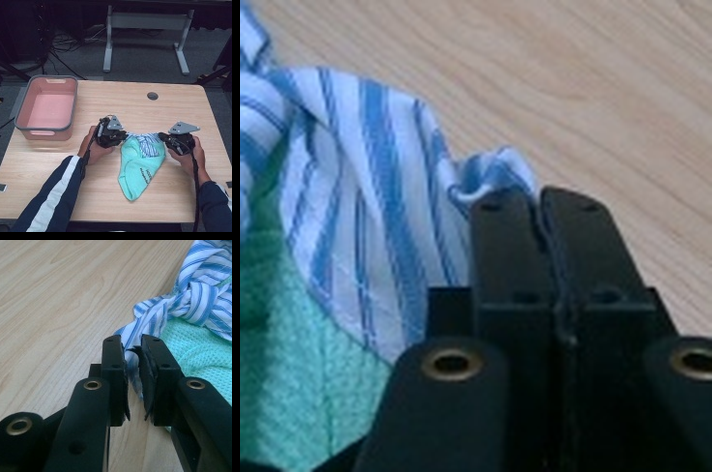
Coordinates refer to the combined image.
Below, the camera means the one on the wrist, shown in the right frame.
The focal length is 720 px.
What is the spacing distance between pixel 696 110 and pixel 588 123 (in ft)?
0.111

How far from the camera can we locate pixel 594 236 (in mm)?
93

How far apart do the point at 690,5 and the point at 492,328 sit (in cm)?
18.3

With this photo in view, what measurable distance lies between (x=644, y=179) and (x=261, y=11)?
0.115 meters

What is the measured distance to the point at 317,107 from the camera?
0.391 ft

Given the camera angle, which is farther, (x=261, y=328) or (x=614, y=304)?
(x=261, y=328)

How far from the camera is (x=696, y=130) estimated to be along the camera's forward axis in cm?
19.8

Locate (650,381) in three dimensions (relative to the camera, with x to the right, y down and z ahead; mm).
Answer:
(17, 14, 70)

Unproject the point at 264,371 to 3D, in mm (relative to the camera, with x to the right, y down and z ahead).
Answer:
(-36, 23, 122)

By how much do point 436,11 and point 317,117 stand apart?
3.89 inches

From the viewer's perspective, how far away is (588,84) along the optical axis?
201 millimetres

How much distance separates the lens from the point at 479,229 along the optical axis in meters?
0.097

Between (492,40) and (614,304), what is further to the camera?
(492,40)

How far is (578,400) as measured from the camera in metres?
0.079

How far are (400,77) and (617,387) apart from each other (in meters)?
0.133

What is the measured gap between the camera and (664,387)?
0.223ft

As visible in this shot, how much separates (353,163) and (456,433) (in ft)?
0.215

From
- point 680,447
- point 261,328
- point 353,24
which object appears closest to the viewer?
point 680,447

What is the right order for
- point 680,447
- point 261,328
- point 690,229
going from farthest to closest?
point 690,229
point 261,328
point 680,447

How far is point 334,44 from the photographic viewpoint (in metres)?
0.195

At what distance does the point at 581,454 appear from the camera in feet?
0.261

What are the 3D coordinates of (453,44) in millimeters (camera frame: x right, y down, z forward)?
(-7, -54, 201)
